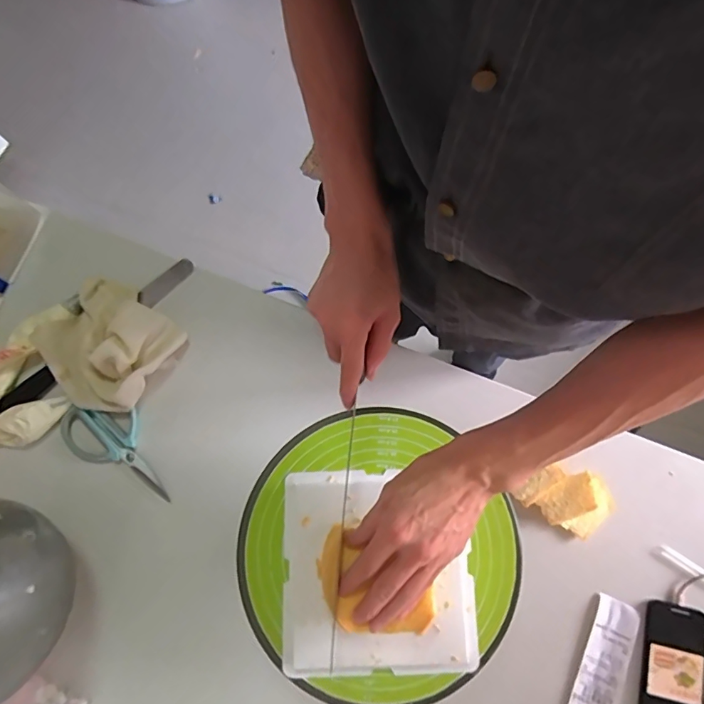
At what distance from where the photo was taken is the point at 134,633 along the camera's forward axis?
61.9 centimetres

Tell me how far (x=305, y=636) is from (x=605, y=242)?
0.438m

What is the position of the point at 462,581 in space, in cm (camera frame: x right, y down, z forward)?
(11.3, 23.3, 48.2)

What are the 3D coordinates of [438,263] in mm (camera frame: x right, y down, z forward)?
(86, -87, 463)

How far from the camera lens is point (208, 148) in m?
1.676

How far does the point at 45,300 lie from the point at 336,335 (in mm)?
566

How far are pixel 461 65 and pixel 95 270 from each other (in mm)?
747

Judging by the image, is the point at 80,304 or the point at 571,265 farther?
the point at 80,304

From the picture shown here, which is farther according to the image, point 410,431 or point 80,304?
point 80,304

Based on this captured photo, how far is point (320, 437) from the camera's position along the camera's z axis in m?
0.528

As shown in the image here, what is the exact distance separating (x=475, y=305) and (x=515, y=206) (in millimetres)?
182

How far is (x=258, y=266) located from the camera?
1.646 m

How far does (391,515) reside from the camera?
400 mm

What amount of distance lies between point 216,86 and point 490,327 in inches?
67.31

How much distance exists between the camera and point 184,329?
0.682 m

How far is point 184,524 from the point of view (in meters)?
0.651

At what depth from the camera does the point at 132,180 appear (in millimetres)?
1592

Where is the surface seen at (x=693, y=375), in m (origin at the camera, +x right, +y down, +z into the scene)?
(0.233, 0.016, 0.315)

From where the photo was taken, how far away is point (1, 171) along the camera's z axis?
5.385ft

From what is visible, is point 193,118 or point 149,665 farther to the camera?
point 193,118

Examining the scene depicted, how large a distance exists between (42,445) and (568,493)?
695 millimetres

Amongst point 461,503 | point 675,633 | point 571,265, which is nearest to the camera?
point 571,265

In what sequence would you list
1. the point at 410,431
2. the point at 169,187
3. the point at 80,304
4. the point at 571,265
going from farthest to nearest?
1. the point at 169,187
2. the point at 80,304
3. the point at 410,431
4. the point at 571,265
